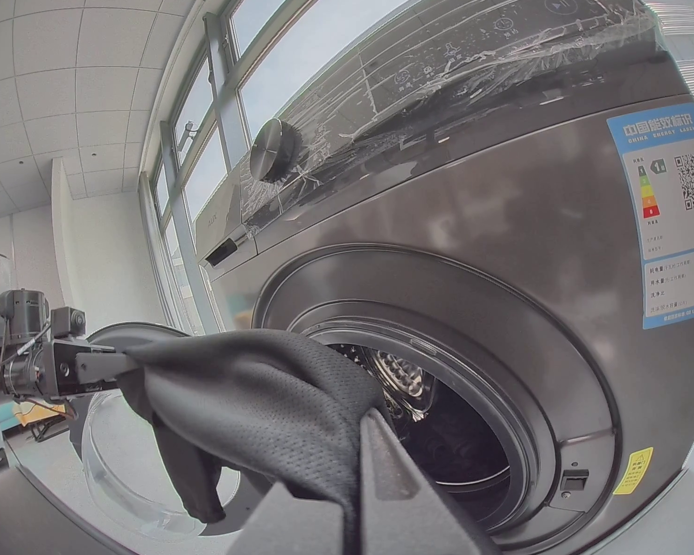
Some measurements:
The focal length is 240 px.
> I need the actual distance from the drum at (448, 425) to the point at (355, 141), not the on-screen one. (in centimetres) Round it.
41 cm.
> Compared with the point at (355, 141), is the drum at (448, 425) farther from the camera?
Yep.
> closer one? the point at (561, 243) / the point at (247, 325)
The point at (561, 243).
> camera to the point at (495, 315) distance pls
(in centimetres) Round it.
13 cm.
> Between the point at (474, 139) and the point at (247, 325), how far is it? (in centimetres) Round it.
34 cm.
> How much farther off is the point at (159, 206) than the point at (564, 253)? (in centimetres) Round it.
270 cm.
